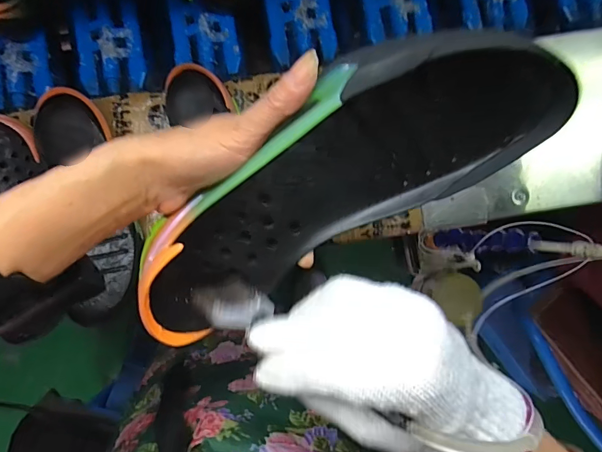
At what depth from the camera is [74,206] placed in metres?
0.229

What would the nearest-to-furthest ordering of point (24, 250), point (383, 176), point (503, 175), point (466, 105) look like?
1. point (24, 250)
2. point (466, 105)
3. point (383, 176)
4. point (503, 175)

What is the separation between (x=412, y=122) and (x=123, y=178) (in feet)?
0.576

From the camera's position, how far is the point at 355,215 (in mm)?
278

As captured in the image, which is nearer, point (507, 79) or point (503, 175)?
point (507, 79)

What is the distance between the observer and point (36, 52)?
580mm

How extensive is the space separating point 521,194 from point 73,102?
596 mm

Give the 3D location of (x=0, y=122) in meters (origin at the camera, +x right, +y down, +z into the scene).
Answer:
(-0.376, -0.130, 0.506)

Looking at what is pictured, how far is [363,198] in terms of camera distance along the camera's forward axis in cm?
27.7

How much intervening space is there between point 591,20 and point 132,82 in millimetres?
675

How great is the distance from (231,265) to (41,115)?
36.7 cm

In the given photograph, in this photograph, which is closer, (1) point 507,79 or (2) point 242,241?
(1) point 507,79

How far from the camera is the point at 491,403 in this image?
0.225 m

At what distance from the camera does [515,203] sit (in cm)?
55.8

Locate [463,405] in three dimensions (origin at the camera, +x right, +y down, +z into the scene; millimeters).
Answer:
(81, 90, 202)

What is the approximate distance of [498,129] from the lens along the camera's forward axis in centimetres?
25.1

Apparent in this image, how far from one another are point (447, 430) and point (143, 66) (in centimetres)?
60.5

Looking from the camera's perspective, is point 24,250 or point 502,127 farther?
point 502,127

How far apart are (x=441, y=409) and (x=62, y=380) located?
4.736ft

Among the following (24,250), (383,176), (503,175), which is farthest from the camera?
(503,175)

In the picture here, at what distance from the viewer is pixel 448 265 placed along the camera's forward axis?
1.993ft

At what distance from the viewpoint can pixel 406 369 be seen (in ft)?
0.612

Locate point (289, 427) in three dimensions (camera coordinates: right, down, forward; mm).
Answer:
(-9, 163, 326)
